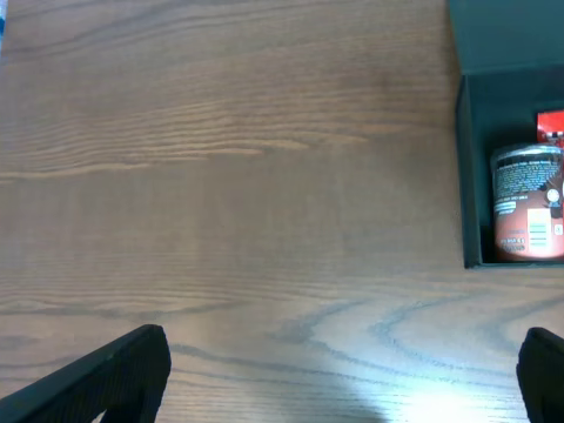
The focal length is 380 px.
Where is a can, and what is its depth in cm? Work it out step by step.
Location: (531, 201)
Opposite edges: (529, 144), (534, 259)
Span in pixels = √((534 - 529)² + (259 - 144)²) = 115 px
Actual span ≈ 10.2 cm
Distance from the camera = focal length · actual span / span in pixels = 380 · 10.2 / 115 = 33.7 cm
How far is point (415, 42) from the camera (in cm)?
45.8
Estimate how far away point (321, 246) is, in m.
0.440
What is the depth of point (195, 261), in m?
0.470
